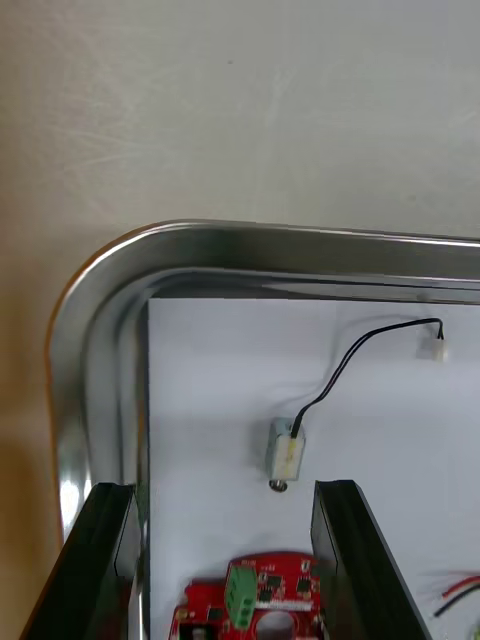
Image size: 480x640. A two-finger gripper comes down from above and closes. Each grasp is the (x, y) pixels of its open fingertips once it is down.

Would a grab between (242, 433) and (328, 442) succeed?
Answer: Yes

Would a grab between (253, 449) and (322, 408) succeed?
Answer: No

